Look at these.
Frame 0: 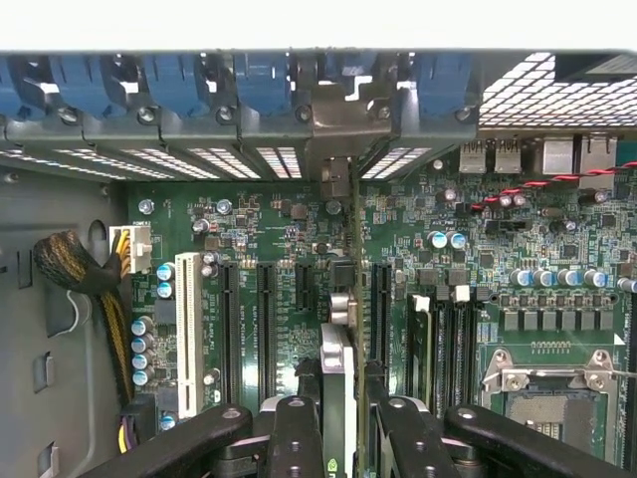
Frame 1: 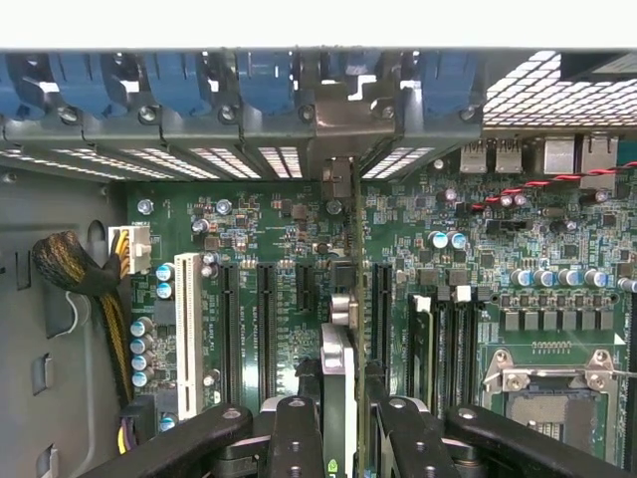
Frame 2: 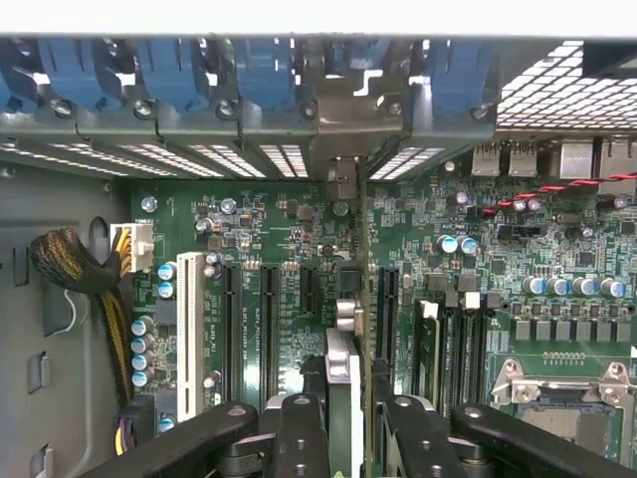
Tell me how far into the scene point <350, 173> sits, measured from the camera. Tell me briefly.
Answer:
About 14.1 cm.
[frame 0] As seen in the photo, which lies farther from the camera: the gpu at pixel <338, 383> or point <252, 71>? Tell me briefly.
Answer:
The farther one is the gpu at pixel <338, 383>.
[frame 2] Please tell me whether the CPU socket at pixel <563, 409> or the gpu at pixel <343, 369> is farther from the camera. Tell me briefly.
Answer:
The CPU socket, it's more distant.
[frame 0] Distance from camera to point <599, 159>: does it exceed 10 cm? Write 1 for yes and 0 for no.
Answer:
1
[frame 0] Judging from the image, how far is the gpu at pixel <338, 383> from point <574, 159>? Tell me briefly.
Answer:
Around 15.5 cm.
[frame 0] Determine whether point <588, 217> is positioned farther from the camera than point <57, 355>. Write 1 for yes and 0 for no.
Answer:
1
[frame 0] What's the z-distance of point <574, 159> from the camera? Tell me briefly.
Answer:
Approximately 18.6 cm.
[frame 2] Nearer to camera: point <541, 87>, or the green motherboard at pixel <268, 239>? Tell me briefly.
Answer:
Point <541, 87> is nearer.
